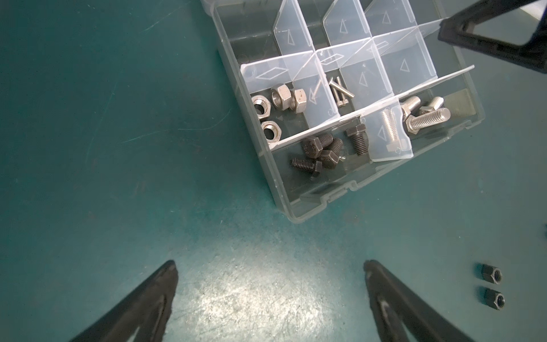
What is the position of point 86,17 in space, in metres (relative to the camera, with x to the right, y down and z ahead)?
(-0.173, -0.130, 0.180)

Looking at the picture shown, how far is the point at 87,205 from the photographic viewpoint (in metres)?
0.164

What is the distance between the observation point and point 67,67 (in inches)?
6.74

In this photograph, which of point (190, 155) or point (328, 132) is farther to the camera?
point (328, 132)

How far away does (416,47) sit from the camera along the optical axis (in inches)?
8.93

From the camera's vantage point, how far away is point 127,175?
0.174 meters

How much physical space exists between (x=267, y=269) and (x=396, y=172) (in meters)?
0.203

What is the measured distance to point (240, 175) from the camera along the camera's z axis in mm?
201

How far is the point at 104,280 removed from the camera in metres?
0.161

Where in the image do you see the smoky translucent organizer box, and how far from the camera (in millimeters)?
(313, 197), 194 millimeters

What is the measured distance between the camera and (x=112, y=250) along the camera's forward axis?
6.49 inches

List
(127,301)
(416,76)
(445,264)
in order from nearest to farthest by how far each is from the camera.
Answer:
(127,301)
(416,76)
(445,264)

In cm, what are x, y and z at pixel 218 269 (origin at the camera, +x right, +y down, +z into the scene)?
(-5.0, 9.3, 18.5)

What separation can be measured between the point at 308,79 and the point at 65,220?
0.805 feet

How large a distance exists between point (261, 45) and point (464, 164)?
1.120ft

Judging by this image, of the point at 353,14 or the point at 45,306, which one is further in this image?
the point at 353,14

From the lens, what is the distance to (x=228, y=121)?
204 millimetres

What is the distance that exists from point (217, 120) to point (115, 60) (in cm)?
10.6
